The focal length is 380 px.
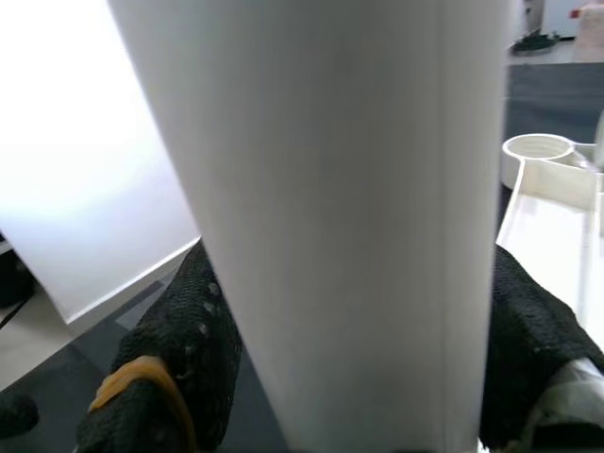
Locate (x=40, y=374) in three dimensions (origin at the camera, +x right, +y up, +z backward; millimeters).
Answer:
(-208, -118, -295)

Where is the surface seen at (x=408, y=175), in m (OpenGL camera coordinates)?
(0.013, 0.006, -0.047)

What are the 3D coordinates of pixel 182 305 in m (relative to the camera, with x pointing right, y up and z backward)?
(-0.020, -0.013, -0.062)

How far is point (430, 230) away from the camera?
5.1cm

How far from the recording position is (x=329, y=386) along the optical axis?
58mm

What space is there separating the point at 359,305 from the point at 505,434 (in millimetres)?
35

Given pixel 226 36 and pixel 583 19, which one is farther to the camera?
pixel 583 19

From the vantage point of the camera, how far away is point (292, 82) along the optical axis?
42 mm

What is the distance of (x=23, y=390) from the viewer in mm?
284

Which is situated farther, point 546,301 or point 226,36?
point 546,301

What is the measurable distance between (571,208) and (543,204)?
21 millimetres

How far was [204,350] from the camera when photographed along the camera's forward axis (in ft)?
0.201

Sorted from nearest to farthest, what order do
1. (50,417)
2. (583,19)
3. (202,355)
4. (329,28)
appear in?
1. (329,28)
2. (202,355)
3. (50,417)
4. (583,19)

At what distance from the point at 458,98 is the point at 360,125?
1.2 centimetres

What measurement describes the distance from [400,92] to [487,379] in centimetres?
5.0

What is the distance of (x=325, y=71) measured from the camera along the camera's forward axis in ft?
0.137

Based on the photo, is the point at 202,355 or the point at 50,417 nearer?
the point at 202,355

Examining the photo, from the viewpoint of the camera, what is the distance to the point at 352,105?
0.142 feet

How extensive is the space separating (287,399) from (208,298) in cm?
2.1

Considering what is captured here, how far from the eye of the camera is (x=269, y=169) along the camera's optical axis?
0.047m

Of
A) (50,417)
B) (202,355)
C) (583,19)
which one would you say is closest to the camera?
(202,355)

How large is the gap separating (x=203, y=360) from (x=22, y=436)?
27.8 cm

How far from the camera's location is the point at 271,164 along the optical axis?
0.155ft
